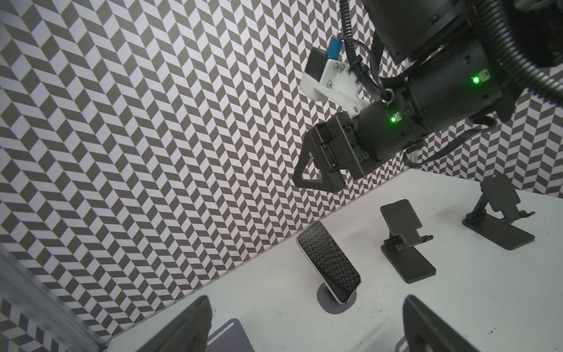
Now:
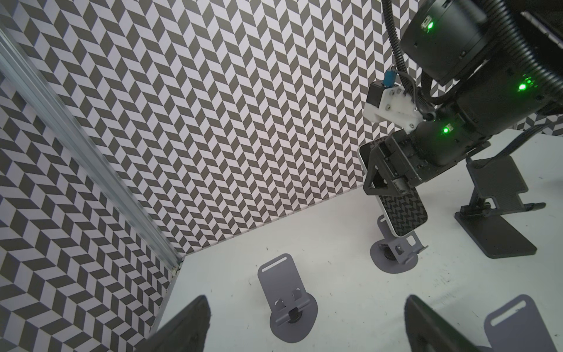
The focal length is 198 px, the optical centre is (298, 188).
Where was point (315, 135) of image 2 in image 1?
[259, 186]
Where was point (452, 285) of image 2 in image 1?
[383, 315]
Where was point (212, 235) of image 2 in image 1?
[147, 306]
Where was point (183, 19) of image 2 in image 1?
[116, 88]
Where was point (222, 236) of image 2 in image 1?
[160, 304]
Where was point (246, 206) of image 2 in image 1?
[189, 265]
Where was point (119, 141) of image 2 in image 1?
[18, 215]
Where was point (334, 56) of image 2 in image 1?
[270, 119]
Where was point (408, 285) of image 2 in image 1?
[350, 322]
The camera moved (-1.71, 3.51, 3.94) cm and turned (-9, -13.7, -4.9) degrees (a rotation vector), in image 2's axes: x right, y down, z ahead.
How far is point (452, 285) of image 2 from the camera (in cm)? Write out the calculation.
Same point in image 1: (383, 315)
Lens distortion: small, but non-square pixels can throw off triangulation
Depth by eye ≈ 30.7 cm
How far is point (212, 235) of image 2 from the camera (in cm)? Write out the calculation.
Same point in image 1: (147, 306)
Lens distortion: small, but non-square pixels can throw off triangulation
Depth by eye ≈ 61.2 cm
